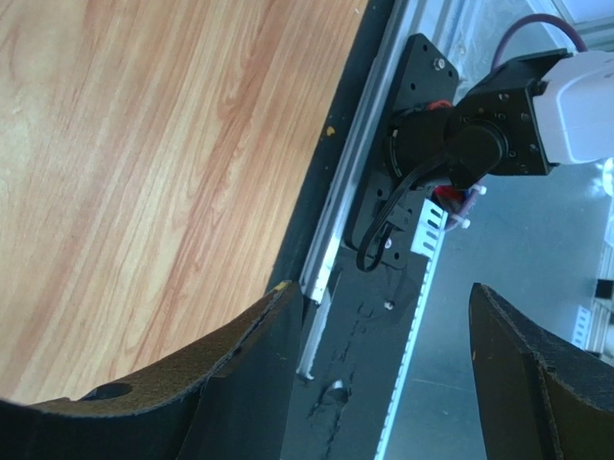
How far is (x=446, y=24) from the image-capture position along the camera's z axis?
469 mm

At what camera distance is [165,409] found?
0.064 meters

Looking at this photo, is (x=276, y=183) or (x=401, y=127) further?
(x=401, y=127)

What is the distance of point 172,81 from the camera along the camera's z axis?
321 mm

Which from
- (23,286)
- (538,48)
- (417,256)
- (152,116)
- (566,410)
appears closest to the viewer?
(566,410)

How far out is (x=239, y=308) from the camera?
35.7 centimetres

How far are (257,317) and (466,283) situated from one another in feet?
1.411

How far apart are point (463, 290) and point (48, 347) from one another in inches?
14.32

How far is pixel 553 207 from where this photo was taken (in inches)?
24.33

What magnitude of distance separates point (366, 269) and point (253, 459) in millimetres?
319

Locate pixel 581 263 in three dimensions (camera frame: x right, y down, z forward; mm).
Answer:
(387, 47, 676)

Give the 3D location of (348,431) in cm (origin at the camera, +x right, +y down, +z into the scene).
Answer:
(3.4, 16.3, 41.4)

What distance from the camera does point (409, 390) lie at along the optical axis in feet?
1.504

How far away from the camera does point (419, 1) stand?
0.447 metres

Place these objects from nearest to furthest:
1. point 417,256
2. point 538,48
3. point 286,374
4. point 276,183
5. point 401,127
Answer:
point 286,374
point 276,183
point 401,127
point 417,256
point 538,48

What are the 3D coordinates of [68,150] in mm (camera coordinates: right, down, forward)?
(-122, -41, 290)

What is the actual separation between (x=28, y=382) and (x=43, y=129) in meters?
0.128

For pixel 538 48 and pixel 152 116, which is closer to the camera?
pixel 152 116

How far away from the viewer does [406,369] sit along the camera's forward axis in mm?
455

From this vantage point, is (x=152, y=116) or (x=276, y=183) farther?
(x=276, y=183)

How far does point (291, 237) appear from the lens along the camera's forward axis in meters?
0.382

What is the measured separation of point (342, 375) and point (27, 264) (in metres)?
0.233
